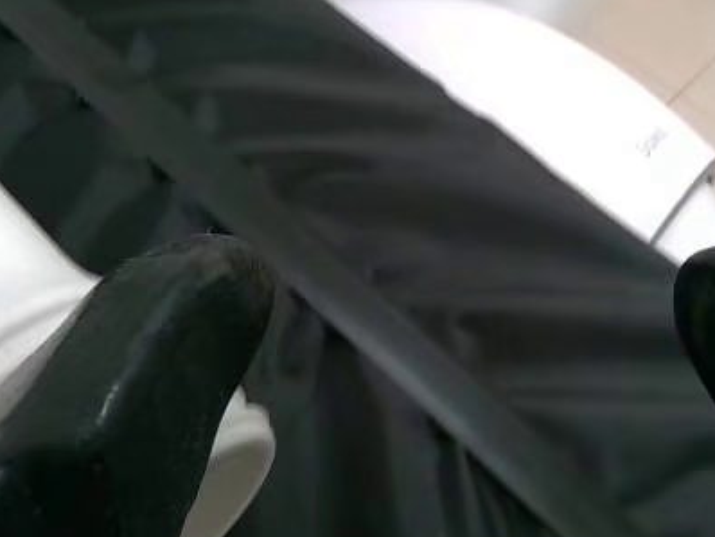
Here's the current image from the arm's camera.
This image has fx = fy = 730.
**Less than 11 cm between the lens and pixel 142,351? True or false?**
true

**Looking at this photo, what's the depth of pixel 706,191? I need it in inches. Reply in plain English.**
The range from the camera to pixel 706,191 is 23 in.

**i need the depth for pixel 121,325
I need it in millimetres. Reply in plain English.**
Pixel 121,325 has a depth from the camera of 73 mm.

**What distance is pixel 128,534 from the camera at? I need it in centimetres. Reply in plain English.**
The depth of pixel 128,534 is 7 cm.

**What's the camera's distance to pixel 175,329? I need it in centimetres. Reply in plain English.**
The distance from the camera to pixel 175,329 is 8 cm.

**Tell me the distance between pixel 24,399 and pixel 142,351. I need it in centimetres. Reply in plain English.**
The segment joining pixel 24,399 and pixel 142,351 has a length of 1 cm.

